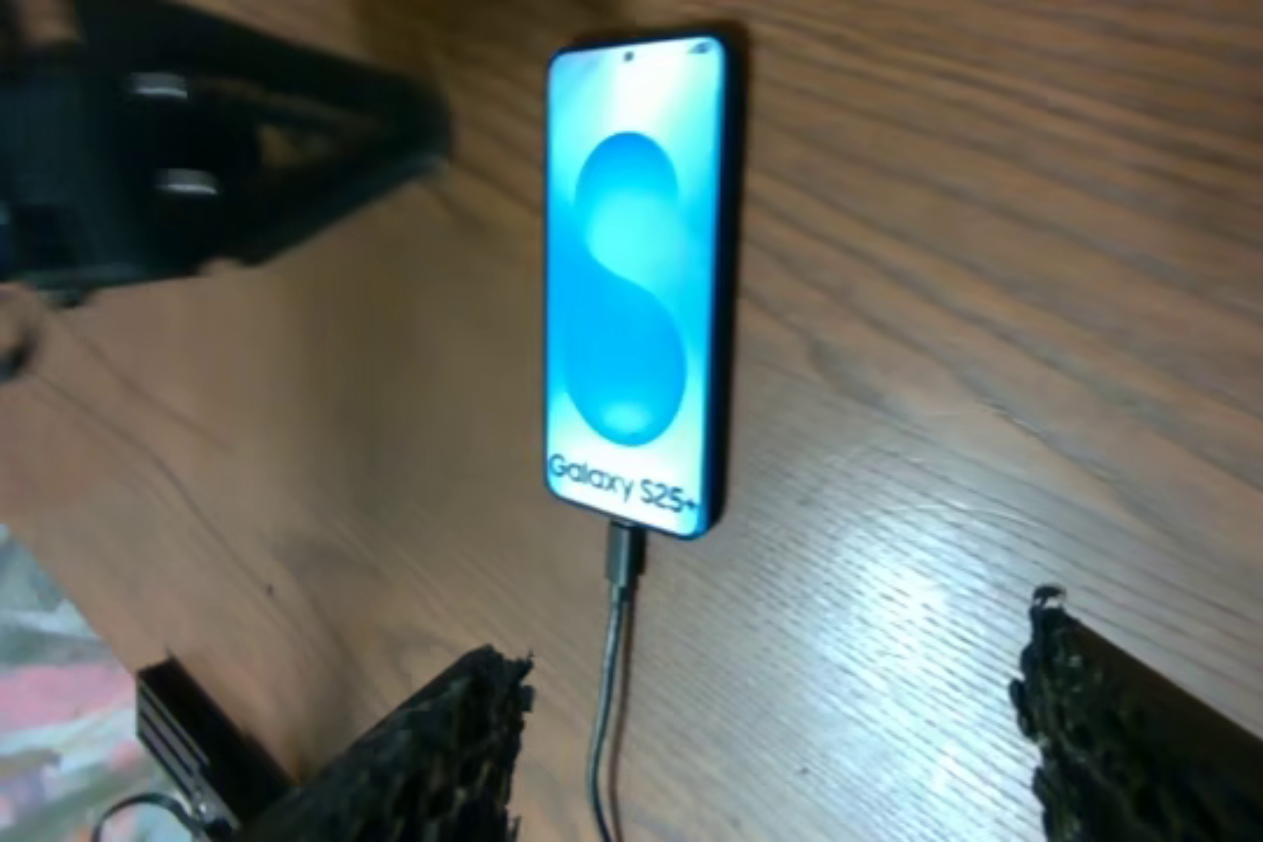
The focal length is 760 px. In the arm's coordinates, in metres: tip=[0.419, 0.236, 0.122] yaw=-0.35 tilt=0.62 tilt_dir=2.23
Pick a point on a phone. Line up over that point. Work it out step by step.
Phone: at (642, 92)
Going straight down, the gripper lands at: (993, 501)
Gap right in the image ≈ -0.107 m
Gap up in the image ≈ 0.118 m
Image right, in the arm's axes = (cos(yaw), sin(yaw)) = (cos(-0.35), sin(-0.35)) = (0.939, -0.343)
Image up, in the arm's axes = (-sin(yaw), cos(yaw)) = (0.343, 0.939)
Move = gap right × image right + gap up × image up = -0.107 × (0.939, -0.343) + 0.118 × (0.343, 0.939) = (-0.060, 0.148) m
Target = tip + move = (0.419, 0.236) + (-0.060, 0.148) = (0.359, 0.384) m
Length of the move = √((-0.060)² + 0.148²) = 0.160 m
Lined up already (within 0.02 m)? 0.160 ≥ 0.02, so no
